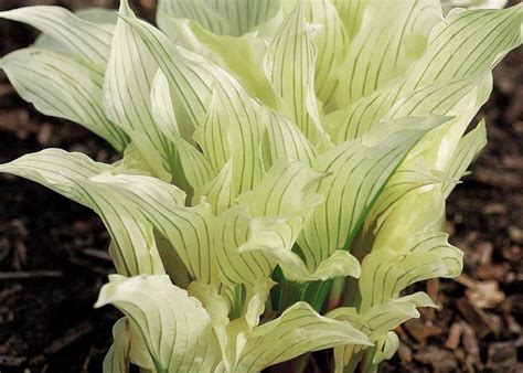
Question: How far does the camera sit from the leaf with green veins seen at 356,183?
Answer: 733 mm

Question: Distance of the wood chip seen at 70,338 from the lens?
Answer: 922 mm

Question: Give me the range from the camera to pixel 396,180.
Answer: 763 mm

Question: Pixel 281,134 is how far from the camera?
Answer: 727 mm

